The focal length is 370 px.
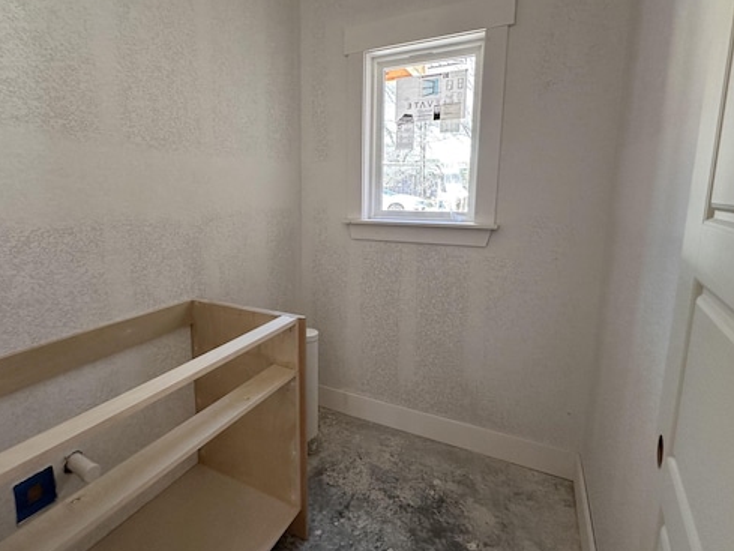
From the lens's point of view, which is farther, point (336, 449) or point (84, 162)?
point (336, 449)

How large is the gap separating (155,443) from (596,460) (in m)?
1.50

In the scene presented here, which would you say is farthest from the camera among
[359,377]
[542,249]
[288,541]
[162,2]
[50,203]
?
[359,377]

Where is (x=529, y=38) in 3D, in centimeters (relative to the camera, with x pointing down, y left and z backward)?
(-101, -67, -157)

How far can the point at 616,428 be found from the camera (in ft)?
4.04

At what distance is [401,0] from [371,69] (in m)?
0.33

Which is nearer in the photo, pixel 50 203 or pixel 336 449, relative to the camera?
pixel 50 203

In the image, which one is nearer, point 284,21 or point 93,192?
point 93,192

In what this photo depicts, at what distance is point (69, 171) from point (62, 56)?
334 mm

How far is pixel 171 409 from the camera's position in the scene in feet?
4.78

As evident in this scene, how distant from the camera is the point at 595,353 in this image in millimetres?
1719

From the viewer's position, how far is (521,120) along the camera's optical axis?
1653mm

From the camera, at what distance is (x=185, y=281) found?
1.44 m

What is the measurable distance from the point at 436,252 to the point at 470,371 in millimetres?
615

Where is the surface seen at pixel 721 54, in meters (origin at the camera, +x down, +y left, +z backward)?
(-0.34, -0.53, -0.60)

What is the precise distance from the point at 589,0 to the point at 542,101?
0.38 metres

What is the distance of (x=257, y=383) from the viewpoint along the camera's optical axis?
50.9 inches

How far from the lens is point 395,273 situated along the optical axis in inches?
79.1

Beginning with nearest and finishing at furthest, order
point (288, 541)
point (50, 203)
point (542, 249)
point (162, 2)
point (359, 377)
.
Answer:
point (50, 203) < point (162, 2) < point (288, 541) < point (542, 249) < point (359, 377)

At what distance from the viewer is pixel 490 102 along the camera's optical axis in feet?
5.50

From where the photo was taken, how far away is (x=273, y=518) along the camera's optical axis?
138 cm

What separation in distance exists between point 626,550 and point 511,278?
1014mm

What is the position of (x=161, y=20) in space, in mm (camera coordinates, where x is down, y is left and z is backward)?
(-927, 750, -1198)
